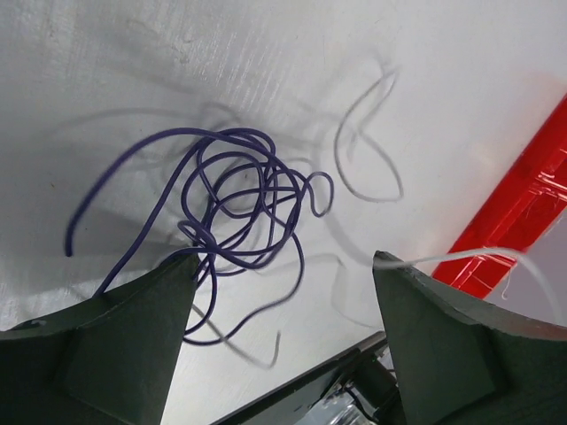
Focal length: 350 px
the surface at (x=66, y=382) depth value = 0.064 m
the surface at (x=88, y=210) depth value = 0.097 m
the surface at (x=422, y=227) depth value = 0.287 m
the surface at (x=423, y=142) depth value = 0.194 m
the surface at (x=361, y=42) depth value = 0.120 m
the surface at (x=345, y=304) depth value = 0.287 m
